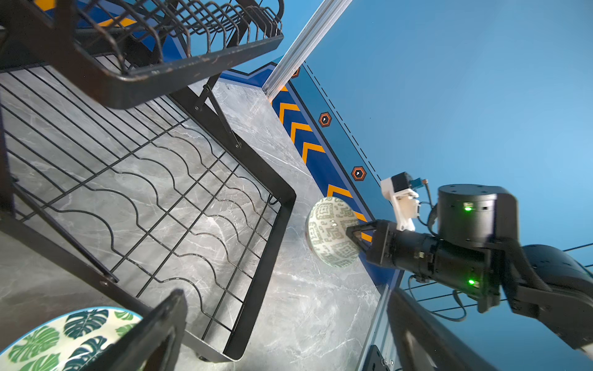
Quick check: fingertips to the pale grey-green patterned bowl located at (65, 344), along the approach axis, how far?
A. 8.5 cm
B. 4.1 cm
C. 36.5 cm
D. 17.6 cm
B

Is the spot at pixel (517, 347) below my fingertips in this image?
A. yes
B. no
A

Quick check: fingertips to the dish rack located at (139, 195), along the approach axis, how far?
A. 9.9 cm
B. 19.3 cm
B

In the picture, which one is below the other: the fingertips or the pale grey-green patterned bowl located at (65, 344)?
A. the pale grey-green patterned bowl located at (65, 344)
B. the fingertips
A

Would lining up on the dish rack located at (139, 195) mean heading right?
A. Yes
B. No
B

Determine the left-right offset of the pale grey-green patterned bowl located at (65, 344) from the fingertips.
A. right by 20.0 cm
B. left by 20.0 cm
B

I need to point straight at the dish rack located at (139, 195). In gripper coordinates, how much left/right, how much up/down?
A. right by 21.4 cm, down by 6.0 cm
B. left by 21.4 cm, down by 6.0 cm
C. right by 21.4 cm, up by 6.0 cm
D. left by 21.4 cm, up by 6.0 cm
B

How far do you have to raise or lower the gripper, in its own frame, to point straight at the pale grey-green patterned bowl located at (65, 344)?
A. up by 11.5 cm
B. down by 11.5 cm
B

